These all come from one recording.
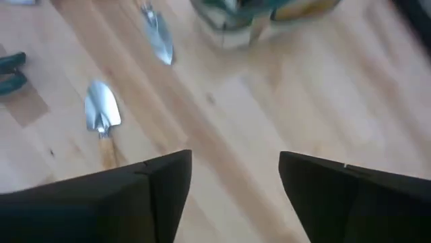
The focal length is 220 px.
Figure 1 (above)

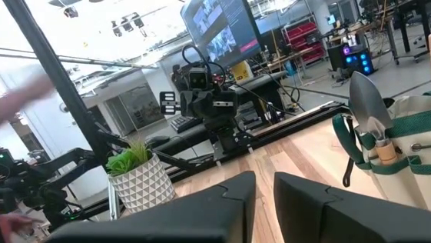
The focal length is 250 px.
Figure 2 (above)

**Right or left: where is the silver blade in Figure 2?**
right

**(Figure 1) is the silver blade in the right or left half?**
left

